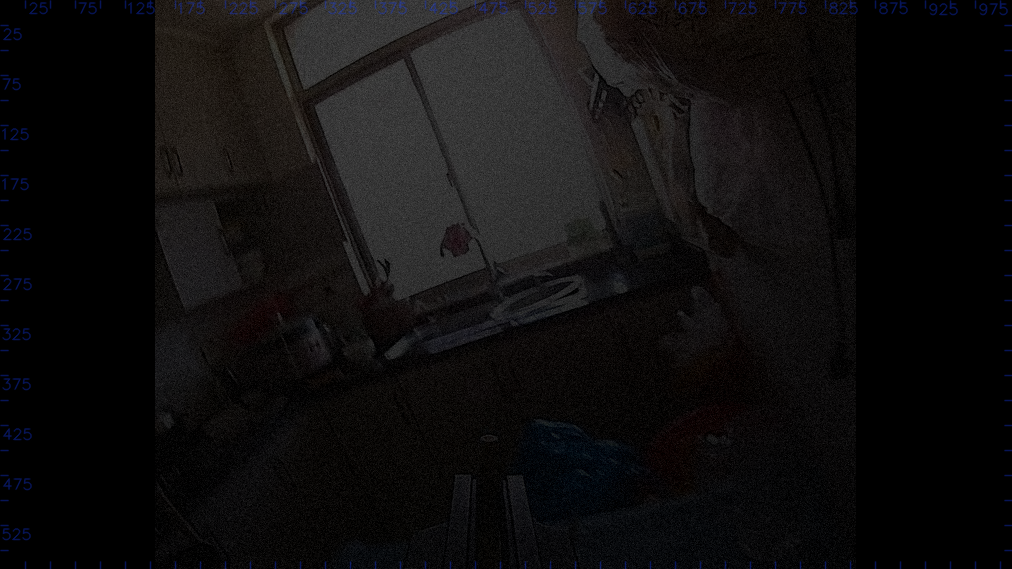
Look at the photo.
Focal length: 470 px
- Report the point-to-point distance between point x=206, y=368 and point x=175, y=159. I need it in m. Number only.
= 0.90
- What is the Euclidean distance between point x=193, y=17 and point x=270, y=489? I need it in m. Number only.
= 2.05
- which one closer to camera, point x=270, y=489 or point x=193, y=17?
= point x=270, y=489
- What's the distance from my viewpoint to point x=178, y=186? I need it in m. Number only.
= 1.43
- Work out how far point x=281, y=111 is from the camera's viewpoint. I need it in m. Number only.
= 1.99
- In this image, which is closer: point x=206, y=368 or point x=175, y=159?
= point x=175, y=159
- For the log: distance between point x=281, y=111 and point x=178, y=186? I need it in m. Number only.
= 0.74
